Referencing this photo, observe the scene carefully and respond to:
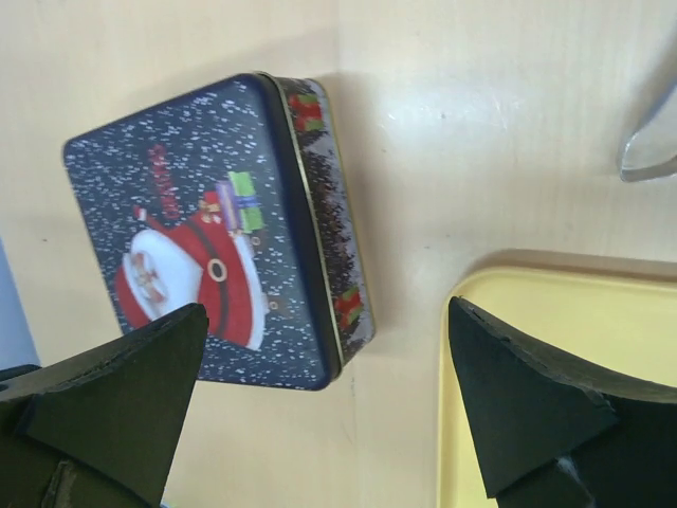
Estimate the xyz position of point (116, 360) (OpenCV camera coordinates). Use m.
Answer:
(-0.050, 0.023, 0.093)

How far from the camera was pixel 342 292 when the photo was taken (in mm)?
236

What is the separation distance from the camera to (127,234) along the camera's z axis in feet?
0.847

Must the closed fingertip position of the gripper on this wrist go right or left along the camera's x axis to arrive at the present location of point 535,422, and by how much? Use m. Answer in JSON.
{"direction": "right", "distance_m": 0.044}

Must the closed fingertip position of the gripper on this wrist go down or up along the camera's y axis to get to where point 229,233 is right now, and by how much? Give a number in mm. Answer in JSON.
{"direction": "up", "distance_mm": 32}

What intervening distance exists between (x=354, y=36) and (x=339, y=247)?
4.43 inches

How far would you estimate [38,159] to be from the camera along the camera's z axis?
41.8 cm

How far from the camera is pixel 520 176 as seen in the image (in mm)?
200

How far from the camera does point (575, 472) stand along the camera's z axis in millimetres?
70

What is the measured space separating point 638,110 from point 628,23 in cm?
3.4

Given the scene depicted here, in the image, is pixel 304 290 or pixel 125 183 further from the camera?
pixel 125 183

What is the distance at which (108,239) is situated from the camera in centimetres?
26.9

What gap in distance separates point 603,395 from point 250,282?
18.2 centimetres

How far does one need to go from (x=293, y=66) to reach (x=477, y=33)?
0.344ft

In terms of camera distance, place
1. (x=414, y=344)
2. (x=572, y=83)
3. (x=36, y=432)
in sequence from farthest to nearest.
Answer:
(x=414, y=344) > (x=572, y=83) > (x=36, y=432)

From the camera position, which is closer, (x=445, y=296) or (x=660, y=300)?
(x=660, y=300)

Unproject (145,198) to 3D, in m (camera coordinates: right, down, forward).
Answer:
(-0.113, -0.034, 0.241)

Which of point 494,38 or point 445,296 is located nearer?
point 494,38

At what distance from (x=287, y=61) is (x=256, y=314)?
0.148 metres

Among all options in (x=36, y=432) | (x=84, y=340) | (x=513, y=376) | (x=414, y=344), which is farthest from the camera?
(x=84, y=340)

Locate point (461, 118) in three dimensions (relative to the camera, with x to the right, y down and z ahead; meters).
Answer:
(0.060, -0.069, 0.206)

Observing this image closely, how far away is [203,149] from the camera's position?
8.33 inches

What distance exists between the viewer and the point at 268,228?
0.208 m

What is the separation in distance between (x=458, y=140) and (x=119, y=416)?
0.186 meters

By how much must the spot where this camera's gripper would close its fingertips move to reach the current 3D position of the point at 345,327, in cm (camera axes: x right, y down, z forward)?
(0.8, 2.1, 8.8)

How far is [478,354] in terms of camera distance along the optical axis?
0.117 meters

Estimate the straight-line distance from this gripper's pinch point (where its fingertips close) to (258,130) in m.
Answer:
0.096
